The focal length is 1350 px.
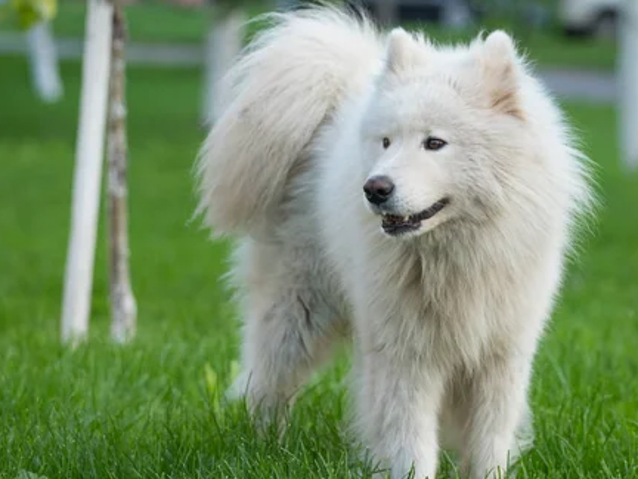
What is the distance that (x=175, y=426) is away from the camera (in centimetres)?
464

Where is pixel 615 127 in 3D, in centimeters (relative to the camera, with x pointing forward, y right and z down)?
(1969, 428, -161)

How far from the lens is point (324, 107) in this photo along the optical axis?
499cm

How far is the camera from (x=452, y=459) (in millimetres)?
4916

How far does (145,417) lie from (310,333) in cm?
68

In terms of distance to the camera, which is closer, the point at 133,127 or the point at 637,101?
the point at 637,101

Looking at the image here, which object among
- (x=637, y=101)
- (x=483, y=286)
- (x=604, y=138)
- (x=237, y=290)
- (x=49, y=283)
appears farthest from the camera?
(x=604, y=138)

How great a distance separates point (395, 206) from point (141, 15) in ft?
121

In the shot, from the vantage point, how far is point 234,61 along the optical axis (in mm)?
5563

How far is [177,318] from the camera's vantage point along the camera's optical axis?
7.87m

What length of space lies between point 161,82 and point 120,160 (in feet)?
65.0

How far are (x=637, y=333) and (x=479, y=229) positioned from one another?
10.5ft

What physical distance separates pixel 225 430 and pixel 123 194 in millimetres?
2104

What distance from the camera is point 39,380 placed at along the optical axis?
5.26 metres

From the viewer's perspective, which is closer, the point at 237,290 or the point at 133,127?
the point at 237,290

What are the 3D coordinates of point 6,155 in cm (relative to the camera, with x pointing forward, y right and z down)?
(1561, -363, -97)

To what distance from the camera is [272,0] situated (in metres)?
15.8

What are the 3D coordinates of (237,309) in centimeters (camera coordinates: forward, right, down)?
(547, -33, 28)

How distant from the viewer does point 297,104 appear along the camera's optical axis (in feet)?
16.2

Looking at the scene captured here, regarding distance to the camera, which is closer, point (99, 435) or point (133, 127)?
point (99, 435)

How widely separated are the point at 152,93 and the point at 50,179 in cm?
997

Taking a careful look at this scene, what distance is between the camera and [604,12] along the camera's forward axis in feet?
110

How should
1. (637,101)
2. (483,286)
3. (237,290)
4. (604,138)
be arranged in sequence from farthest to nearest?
(604,138) > (637,101) > (237,290) > (483,286)
